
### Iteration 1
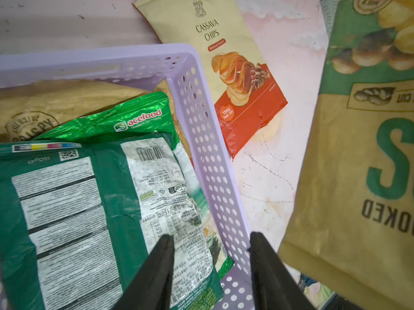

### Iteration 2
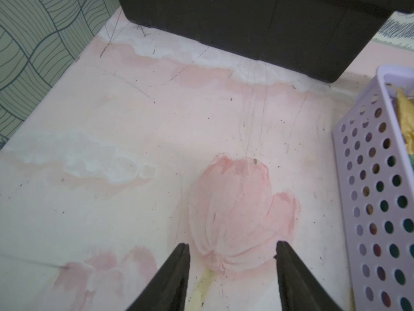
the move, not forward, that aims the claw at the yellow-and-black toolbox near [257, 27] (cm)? Right 3.1 centimeters and up 12.0 centimeters.
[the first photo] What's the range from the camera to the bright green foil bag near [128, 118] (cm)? About 24.4 centimeters.
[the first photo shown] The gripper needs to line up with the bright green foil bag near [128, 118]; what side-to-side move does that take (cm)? Left 10.2 centimeters.
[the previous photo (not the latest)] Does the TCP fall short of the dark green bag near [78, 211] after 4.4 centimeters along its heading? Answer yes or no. Yes.
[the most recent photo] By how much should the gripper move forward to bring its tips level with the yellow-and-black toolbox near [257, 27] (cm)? About 20.4 centimeters.
